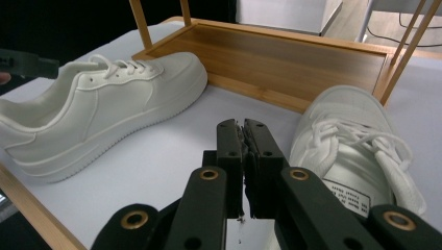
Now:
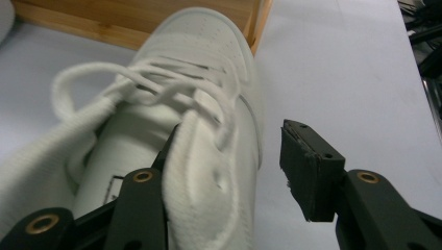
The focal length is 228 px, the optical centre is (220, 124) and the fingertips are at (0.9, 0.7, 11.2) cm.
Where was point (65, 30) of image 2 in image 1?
[234, 91]
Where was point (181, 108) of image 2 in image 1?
[361, 149]
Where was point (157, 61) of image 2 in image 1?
[341, 121]
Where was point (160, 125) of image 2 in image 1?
[348, 156]
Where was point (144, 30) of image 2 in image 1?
[289, 94]
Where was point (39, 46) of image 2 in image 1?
[219, 100]
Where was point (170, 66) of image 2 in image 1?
[348, 124]
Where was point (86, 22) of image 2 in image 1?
[249, 86]
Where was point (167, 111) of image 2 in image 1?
[350, 149]
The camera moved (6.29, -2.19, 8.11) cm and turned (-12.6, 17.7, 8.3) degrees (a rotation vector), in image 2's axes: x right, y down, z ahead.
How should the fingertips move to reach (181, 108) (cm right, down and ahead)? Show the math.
Same point in image 1: (361, 149)
Lens distortion: small
Without the rotation = (361, 149) rotated by (12.6, -17.7, -8.3) degrees = (276, 85)
Shift in x = 276 - 181 = 95 px
Pixels from centre = 276 - 220 = 56 px
Depth = (focal length · move right - pixels from centre · move ahead) / shift = (228 · 6.29 - 56 · 8.11) / 95 = (1434.12 - 454.16) / 95 = 979.96 / 95 = 10.3 cm
Right of the camera = (x - centre x) · depth / focal length = (181 - 220) · 10.3 / 228 = -1.8 cm
Down from the camera = (y - centre y) · depth / focal length = (108 - 124) · 10.3 / 228 = -0.7 cm
From the fingertips = (right, down, depth) - fingertips = (-1.8, -0.7, 10.3) - (0.9, 0.7, 11.2) = (-2.7, -1.4, -0.9) cm
Between the fingers? maybe
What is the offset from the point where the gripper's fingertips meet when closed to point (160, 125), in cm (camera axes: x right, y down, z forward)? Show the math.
Same point in image 1: (348, 156)
Lens distortion: small
Without the rotation = (348, 156) rotated by (12.6, -17.7, -8.3) degrees = (266, 93)
Shift in x = 266 - 160 = 106 px
Pixels from centre = 266 - 220 = 46 px
Depth = (focal length · move right - pixels from centre · move ahead) / shift = (228 · 6.29 - 46 · 8.11) / 106 = (1434.12 - 373.06) / 106 = 1061.06 / 106 = 10.0 cm
Right of the camera = (x - centre x) · depth / focal length = (160 - 220) · 10.0 / 228 = -2.6 cm
Down from the camera = (y - centre y) · depth / focal length = (125 - 124) · 10.0 / 228 = 0.0 cm
From the fingertips = (right, down, depth) - fingertips = (-2.6, 0.0, 10.0) - (0.9, 0.7, 11.2) = (-3.5, -0.7, -1.2) cm
Between the fingers? maybe
